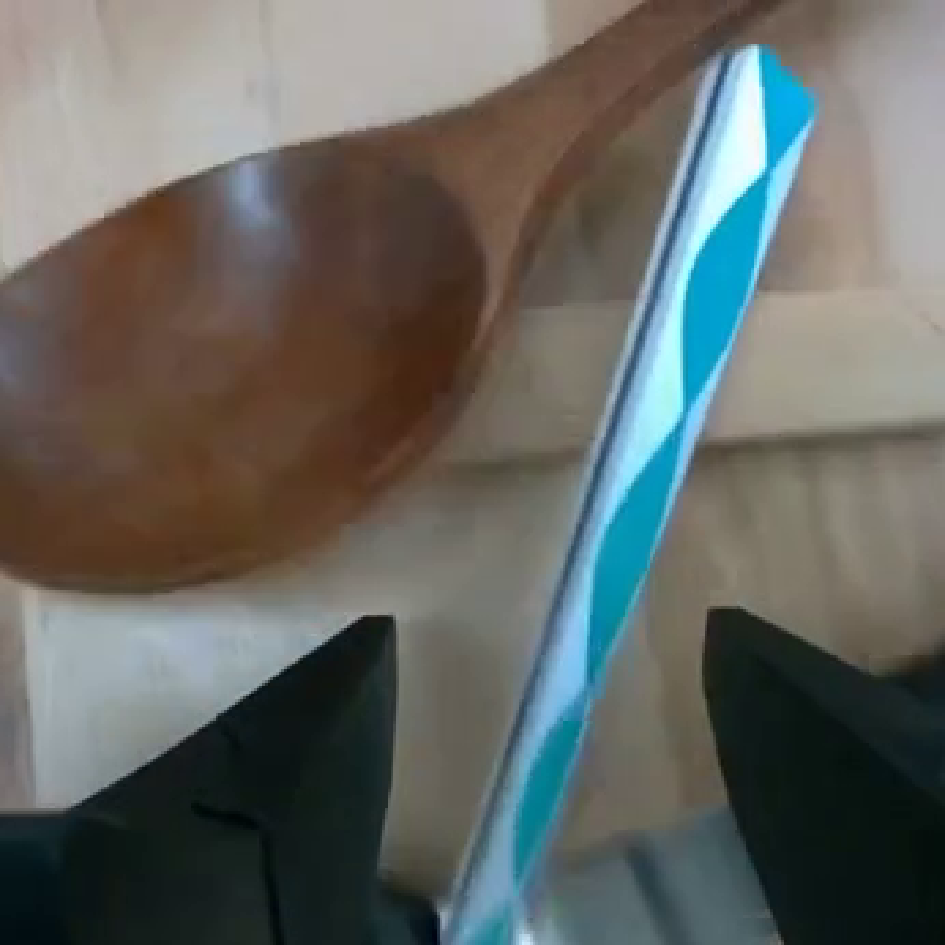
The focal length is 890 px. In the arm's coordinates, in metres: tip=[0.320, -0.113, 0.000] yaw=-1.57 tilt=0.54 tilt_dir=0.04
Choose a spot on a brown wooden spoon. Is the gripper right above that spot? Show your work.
Brown wooden spoon: at (206, 356)
Going straight down, the gripper lands at: (562, 654)
Offset right in the picture ≈ -0.041 m
Offset up in the picture ≈ 0.033 m
Picture right, in the arm's axes = (cos(yaw), sin(yaw)) = (cos(-1.57), sin(-1.57)) = (0.001, -1.000)
Picture up, in the arm's axes = (-sin(yaw), cos(yaw)) = (1.000, 0.001)
Move = offset right * picture right + offset up * picture up = -0.041 * (0.001, -1.000) + 0.033 * (1.000, 0.001) = (0.033, 0.041) m
Goal = tip + move = (0.320, -0.113) + (0.033, 0.041) = (0.353, -0.072) m
Distance to move = sqrt(0.033^2 + 0.041^2) = 0.053 m
Lined up (within 0.02 m)? 0.053 >= 0.02, so no
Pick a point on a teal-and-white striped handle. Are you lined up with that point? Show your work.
Teal-and-white striped handle: at (654, 468)
Going straight down, the gripper lands at: (562, 654)
Offset right in the picture ≈ 0.011 m
Offset up in the picture ≈ 0.021 m
Picture right, in the arm's axes = (cos(yaw), sin(yaw)) = (cos(-1.57), sin(-1.57)) = (0.001, -1.000)
Picture up, in the arm's axes = (-sin(yaw), cos(yaw)) = (1.000, 0.001)
Move = offset right * picture right + offset up * picture up = 0.011 * (0.001, -1.000) + 0.021 * (1.000, 0.001) = (0.021, -0.011) m
Goal = tip + move = (0.320, -0.113) + (0.021, -0.011) = (0.341, -0.124) m
Distance to move = sqrt(0.021^2 + (-0.011)^2) = 0.024 m
Lined up (within 0.02 m)? 0.024 >= 0.02, so no
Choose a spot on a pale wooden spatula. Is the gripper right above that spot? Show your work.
Pale wooden spatula: at (913, 356)
Going straight down, the gripper lands at: (562, 654)
Offset right in the picture ≈ 0.050 m
Offset up in the picture ≈ 0.040 m
Picture right, in the arm's axes = (cos(yaw), sin(yaw)) = (cos(-1.57), sin(-1.57)) = (0.001, -1.000)
Picture up, in the arm's axes = (-sin(yaw), cos(yaw)) = (1.000, 0.001)
Move = offset right * picture right + offset up * picture up = 0.050 * (0.001, -1.000) + 0.040 * (1.000, 0.001) = (0.040, -0.050) m
Goal = tip + move = (0.320, -0.113) + (0.040, -0.050) = (0.360, -0.163) m
Distance to move = sqrt(0.040^2 + (-0.050)^2) = 0.064 m
Lined up (within 0.02 m)? 0.064 >= 0.02, so no
